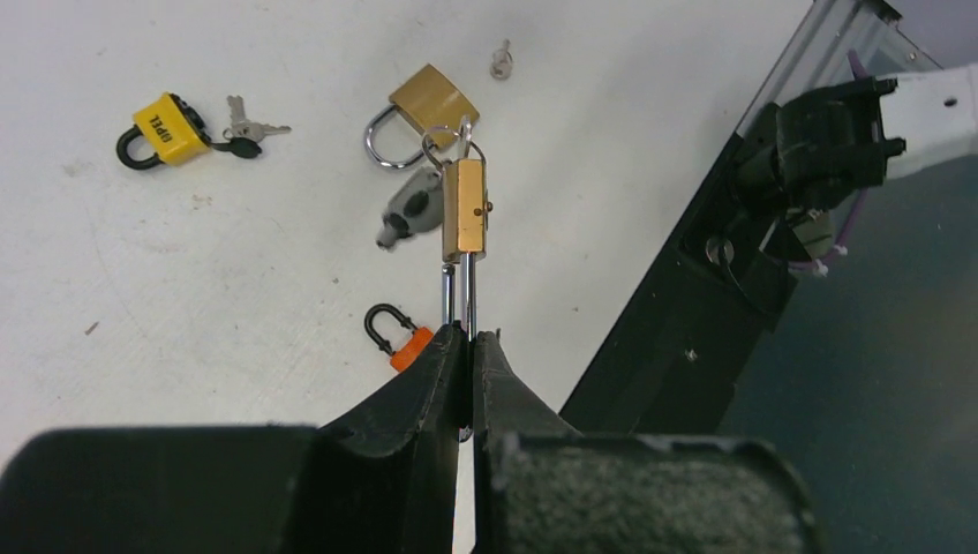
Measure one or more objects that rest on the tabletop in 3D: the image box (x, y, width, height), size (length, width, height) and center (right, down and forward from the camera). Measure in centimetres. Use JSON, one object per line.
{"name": "yellow padlock", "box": [116, 92, 94, 78], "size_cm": [6.9, 4.6, 3.1], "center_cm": [-26.2, -11.0, 39.5]}

